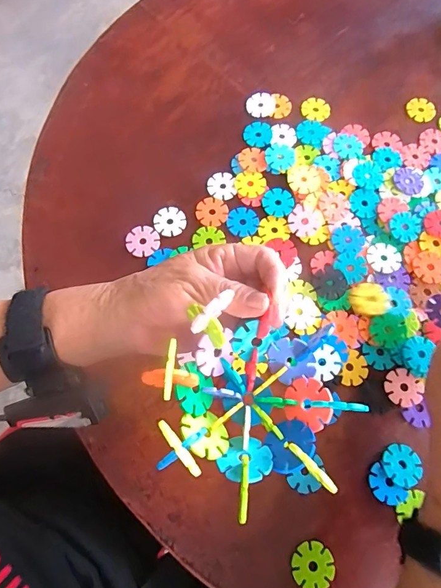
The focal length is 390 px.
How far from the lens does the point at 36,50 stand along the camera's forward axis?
3.626 feet

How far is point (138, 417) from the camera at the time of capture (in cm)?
32.5

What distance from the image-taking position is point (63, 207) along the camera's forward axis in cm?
39.0

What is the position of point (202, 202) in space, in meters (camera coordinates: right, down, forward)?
(-0.018, -0.092, 0.389)

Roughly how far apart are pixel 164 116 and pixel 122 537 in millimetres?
419

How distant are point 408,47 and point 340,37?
0.271ft

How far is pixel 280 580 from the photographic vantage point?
29.3cm

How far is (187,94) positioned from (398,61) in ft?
0.84

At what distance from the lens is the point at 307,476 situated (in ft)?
1.03

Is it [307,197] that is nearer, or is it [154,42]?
[307,197]

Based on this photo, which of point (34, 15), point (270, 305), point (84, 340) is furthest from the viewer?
point (34, 15)

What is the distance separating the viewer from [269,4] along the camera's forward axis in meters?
0.48

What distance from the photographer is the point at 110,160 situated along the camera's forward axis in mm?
410

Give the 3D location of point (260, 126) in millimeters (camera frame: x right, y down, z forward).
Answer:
(43, -182, 421)

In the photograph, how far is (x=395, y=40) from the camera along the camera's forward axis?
47.2 cm

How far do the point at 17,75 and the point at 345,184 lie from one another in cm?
109.6

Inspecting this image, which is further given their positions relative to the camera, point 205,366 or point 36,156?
point 36,156

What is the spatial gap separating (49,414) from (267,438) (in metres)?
0.16

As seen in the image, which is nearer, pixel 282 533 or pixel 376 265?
pixel 282 533

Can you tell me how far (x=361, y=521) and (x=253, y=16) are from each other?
55.1 centimetres

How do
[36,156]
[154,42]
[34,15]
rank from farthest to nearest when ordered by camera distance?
[34,15], [154,42], [36,156]

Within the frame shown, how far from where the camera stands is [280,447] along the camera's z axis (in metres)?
0.23

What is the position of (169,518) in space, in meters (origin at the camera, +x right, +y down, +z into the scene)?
(-0.040, 0.174, 0.303)
